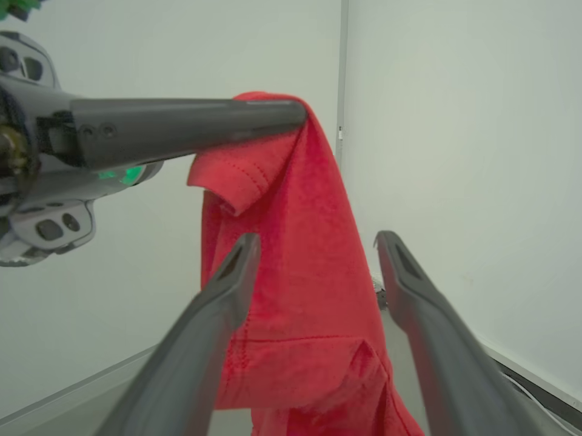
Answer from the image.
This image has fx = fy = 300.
the surface at (500, 251) depth (from camera): 523 mm
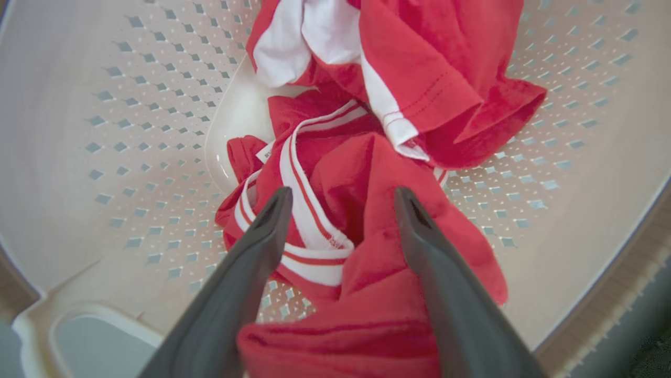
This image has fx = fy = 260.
the surface at (539, 148) depth (from camera): 132 mm
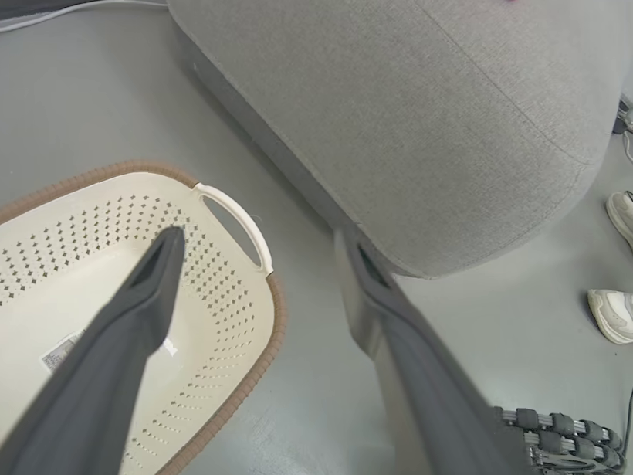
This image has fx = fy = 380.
the surface at (194, 172) depth (from camera): 473 mm
